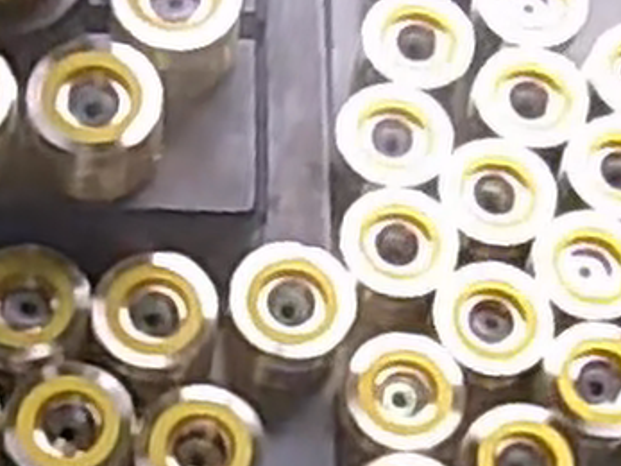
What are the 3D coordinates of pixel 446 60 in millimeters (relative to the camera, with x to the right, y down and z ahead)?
(50, -63, 528)

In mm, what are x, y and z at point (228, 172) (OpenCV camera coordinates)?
(-27, -19, 461)

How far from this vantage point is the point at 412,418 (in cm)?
47.0

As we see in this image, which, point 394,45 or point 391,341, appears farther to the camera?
point 394,45

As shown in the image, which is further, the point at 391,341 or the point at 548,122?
the point at 548,122

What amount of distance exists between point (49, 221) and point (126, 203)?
25 millimetres

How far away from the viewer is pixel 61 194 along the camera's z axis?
451 millimetres

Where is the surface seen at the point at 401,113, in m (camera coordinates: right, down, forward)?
(0.033, -0.043, 0.515)

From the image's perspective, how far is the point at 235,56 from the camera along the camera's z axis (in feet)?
1.540

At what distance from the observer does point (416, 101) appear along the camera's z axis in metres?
0.515

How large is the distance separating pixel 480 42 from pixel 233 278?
0.147m

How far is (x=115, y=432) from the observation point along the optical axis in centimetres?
43.6

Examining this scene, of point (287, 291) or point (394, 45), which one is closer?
point (287, 291)

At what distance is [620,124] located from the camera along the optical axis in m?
0.527

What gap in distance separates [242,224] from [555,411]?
12.3 centimetres

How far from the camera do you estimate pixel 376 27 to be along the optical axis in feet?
1.747

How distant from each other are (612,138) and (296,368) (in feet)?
0.483

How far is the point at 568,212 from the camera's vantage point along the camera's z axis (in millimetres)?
509

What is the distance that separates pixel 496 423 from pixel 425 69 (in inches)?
5.35

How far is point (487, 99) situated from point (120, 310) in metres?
0.164

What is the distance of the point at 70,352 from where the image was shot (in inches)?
17.70
